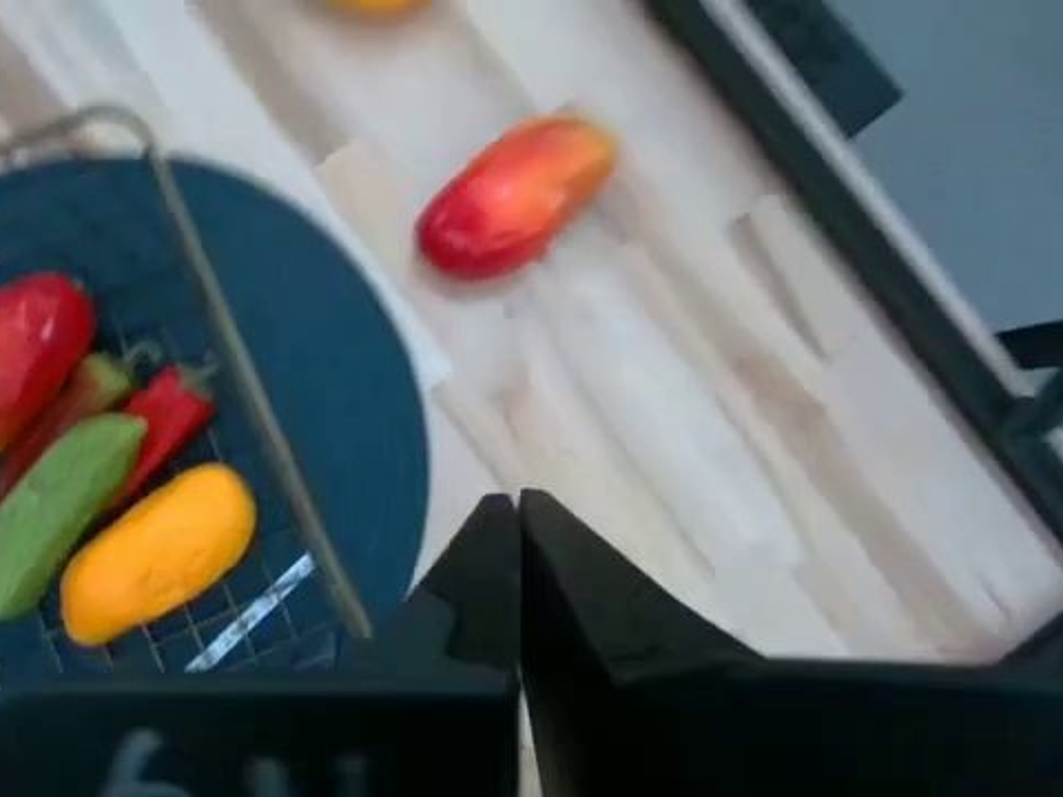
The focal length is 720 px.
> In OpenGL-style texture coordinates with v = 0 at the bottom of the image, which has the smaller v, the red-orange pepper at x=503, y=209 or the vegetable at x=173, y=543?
the vegetable
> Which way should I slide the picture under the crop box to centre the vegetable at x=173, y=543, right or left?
right
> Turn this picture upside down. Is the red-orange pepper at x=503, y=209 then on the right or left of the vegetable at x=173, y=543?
left
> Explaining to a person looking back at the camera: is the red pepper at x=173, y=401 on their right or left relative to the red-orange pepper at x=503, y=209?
right
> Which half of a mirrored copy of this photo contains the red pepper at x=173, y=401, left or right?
right
